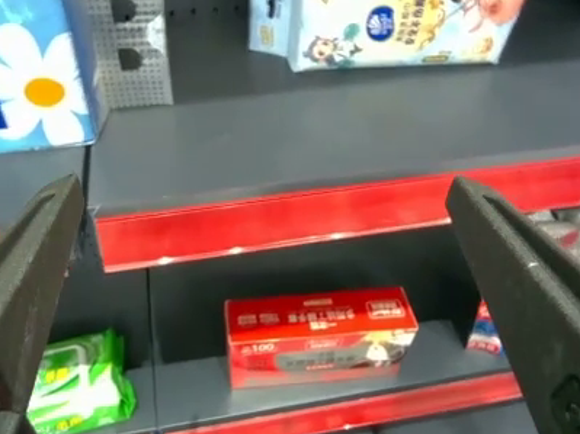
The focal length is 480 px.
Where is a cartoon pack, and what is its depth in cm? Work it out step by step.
Position in the image: (399, 3)
Edge pixels: (252, 6), (521, 6)
Span in pixels = 521 - 252 = 269 px
Physical span ≈ 24.5 cm
Distance = focal length · physical span / span in pixels = 480 · 24.5 / 269 = 43.7 cm
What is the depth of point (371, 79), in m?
0.454
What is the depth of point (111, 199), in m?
0.335
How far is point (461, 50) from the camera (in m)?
0.450
